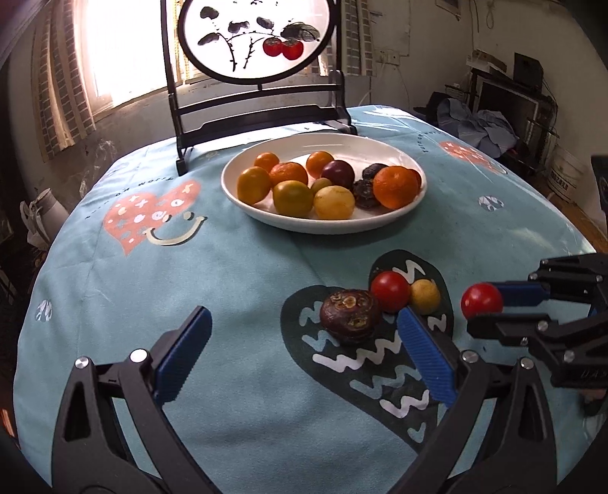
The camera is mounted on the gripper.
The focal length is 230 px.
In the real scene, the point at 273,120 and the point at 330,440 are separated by 50.2 cm, point to point.
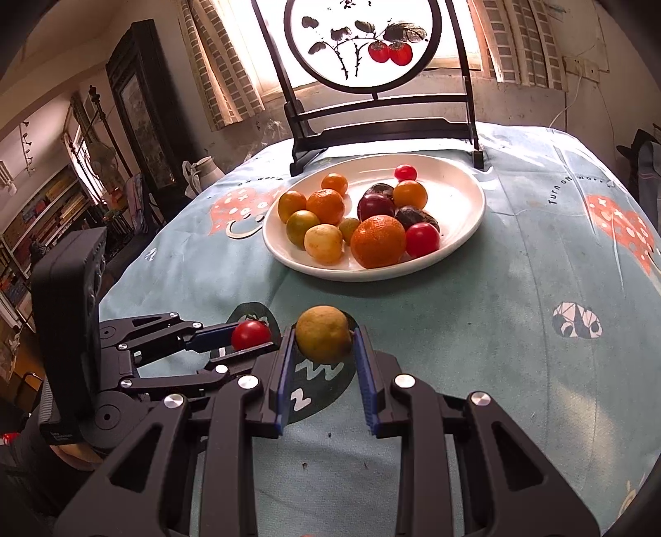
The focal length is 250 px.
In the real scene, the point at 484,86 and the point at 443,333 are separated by 103.6 cm, point to point.
